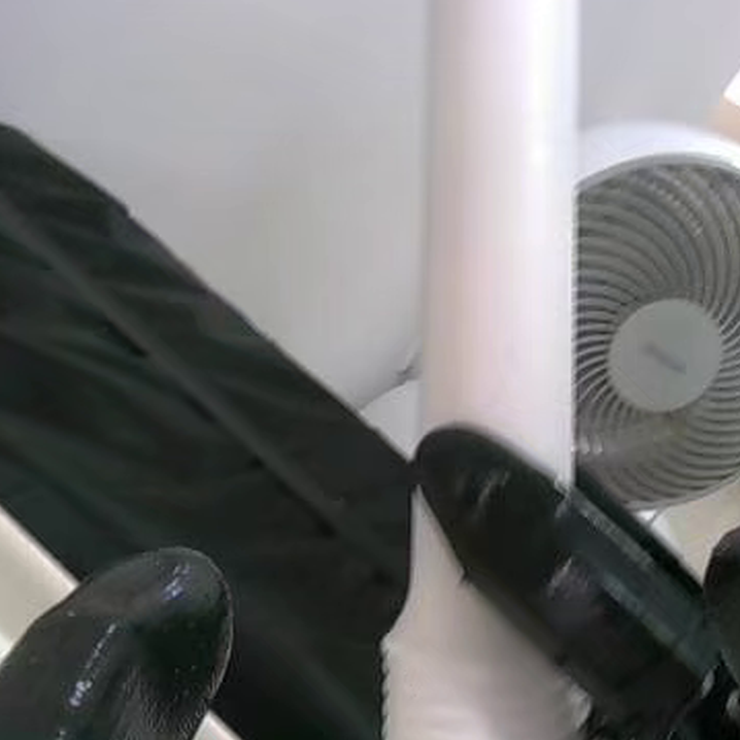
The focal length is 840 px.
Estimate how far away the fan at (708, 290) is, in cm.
58.5
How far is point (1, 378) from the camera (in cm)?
33.3
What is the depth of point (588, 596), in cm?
17.2
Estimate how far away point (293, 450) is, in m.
0.408
